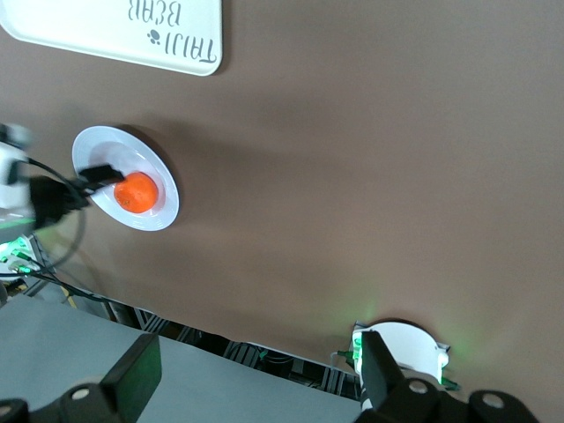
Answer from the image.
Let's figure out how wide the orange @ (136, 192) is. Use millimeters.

75 mm

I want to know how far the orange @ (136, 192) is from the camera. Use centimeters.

60.3 cm

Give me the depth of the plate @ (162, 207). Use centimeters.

63.8 cm

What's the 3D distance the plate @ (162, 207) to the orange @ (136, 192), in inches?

2.2 in

